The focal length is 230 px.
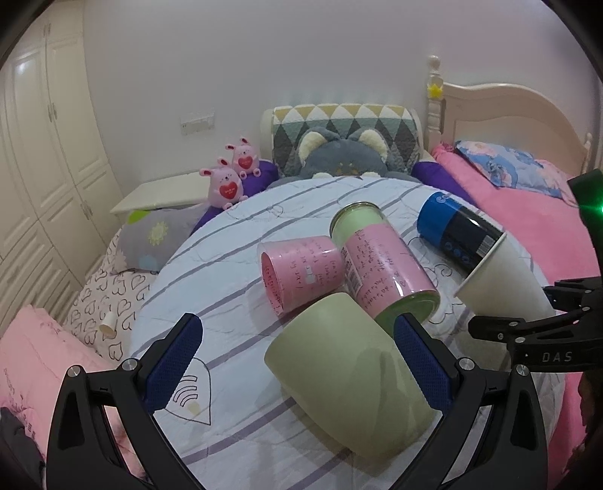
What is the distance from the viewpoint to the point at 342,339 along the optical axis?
0.119 meters

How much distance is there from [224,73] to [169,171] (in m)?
0.762

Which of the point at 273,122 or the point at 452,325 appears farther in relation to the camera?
the point at 273,122

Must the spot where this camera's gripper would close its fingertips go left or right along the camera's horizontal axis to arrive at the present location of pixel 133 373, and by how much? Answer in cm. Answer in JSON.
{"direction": "left", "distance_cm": 5.6}

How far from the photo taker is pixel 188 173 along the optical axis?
1348mm

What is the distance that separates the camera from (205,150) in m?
1.236

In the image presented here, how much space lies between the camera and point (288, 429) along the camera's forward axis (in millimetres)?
133

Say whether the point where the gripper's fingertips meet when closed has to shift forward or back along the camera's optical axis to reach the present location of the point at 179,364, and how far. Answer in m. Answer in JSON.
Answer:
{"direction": "back", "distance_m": 0.050}

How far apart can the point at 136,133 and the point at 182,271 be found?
151.4 centimetres

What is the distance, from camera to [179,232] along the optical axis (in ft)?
2.935

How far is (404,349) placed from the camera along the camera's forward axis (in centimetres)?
9.4

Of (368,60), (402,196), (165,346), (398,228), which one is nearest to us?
(165,346)

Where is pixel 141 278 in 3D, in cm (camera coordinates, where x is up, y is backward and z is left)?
(-14.3, -90.7, 72.4)

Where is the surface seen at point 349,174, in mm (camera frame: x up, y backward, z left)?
(276, -828, -199)

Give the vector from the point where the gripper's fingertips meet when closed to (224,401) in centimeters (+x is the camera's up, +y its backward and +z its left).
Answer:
(-9.0, -2.1, 5.8)

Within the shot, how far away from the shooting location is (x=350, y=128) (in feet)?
2.904

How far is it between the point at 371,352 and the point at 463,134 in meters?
1.331

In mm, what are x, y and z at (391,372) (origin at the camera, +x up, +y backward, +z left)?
(-68, -106, -52)

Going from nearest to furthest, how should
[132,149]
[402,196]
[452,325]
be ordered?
[452,325]
[402,196]
[132,149]

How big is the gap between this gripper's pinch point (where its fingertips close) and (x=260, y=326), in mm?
94

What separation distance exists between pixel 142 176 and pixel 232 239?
1579 millimetres

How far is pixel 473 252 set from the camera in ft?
0.648

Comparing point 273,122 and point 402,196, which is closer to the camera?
point 402,196

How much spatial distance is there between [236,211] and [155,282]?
0.178 meters

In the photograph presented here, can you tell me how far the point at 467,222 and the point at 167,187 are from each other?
147.8 centimetres

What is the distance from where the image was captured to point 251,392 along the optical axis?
15.9 centimetres

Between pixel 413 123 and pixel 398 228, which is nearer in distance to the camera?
pixel 398 228
